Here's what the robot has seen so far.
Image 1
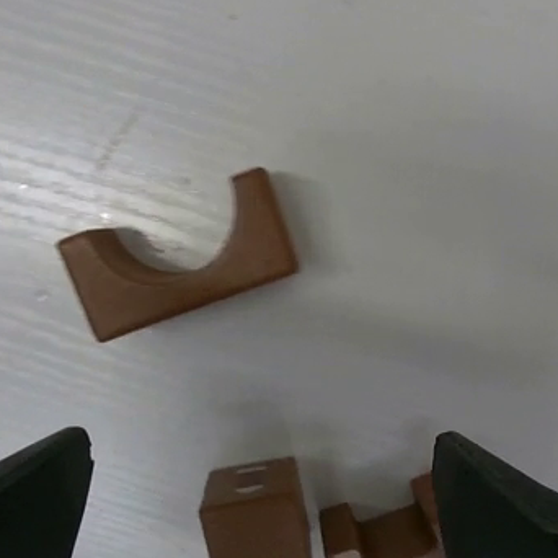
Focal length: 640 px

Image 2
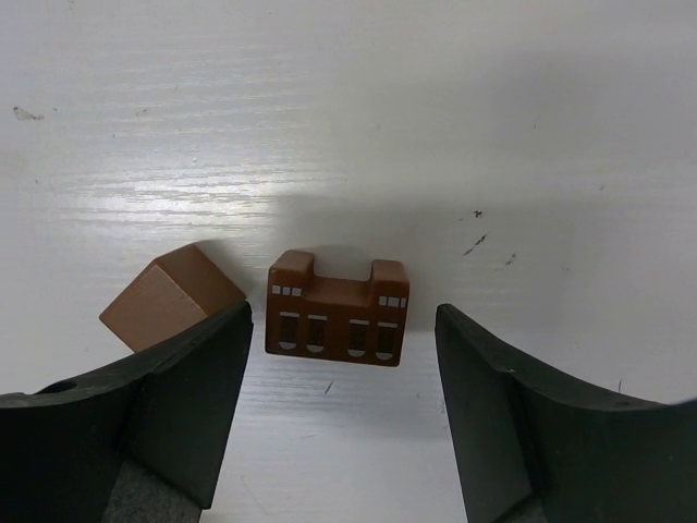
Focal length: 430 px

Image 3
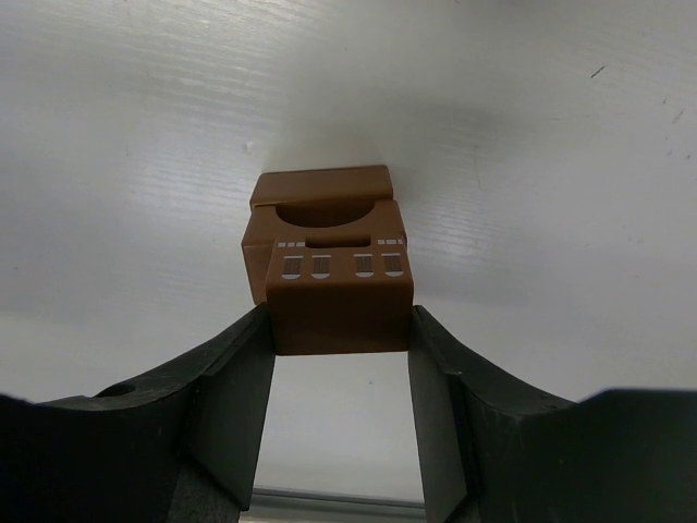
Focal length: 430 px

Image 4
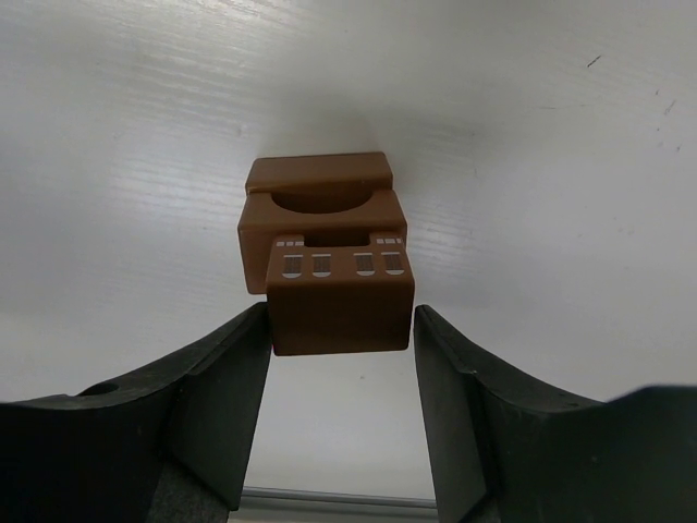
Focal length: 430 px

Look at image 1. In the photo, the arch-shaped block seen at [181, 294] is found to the left of the gripper.
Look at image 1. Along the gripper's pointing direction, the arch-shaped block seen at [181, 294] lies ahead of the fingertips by 4 cm.
